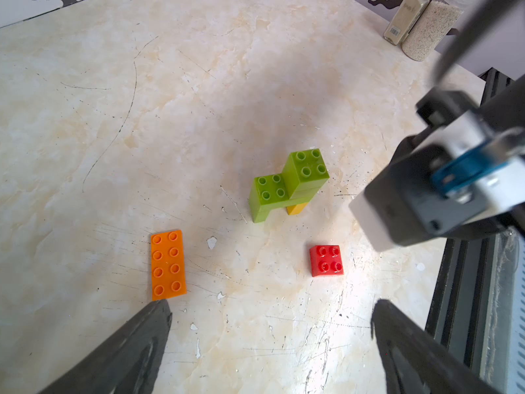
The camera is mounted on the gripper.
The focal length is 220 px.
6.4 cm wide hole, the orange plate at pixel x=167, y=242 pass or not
Yes
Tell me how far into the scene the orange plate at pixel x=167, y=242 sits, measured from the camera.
Approximately 24.1 cm
